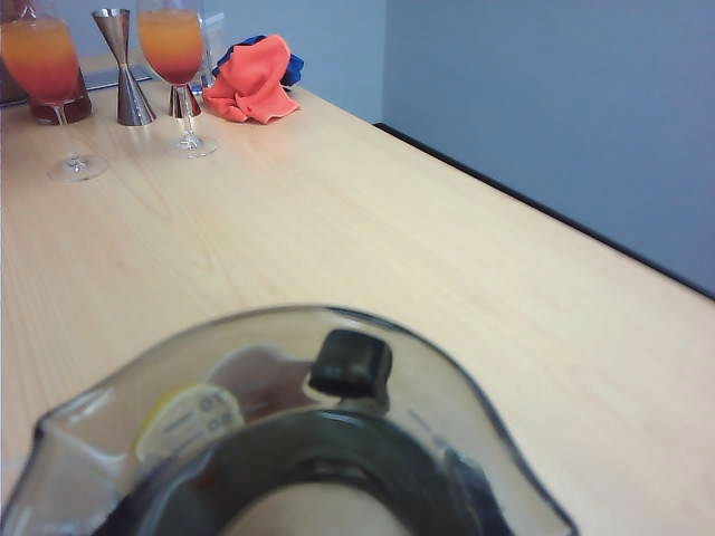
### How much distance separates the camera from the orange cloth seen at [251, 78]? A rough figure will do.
85 cm.

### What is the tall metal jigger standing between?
The two stemmed glasses

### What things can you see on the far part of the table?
Stemmed glasses with drinks, metal jiggers, crumpled cloths

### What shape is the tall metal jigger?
It is shaped like an hourglass, narrow in the middle and wider at both ends.

